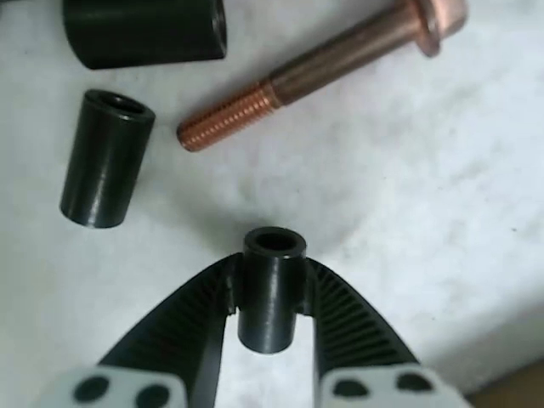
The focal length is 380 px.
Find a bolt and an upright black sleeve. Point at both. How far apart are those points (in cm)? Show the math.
Bolt: pixel (331, 71), depth ≈ 10.3 cm
Upright black sleeve: pixel (272, 297), depth ≈ 11.5 cm
Gap in the image plane ≈ 6.6 cm
Depth gap = 11.5 - 10.3 = 1.2 cm
Distance = √(gap in the image plane² + depth gap²) = √(6.6² + 1.2²) = 6.7 cm
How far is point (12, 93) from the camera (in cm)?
11.2
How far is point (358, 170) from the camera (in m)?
0.122
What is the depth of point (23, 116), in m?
0.114
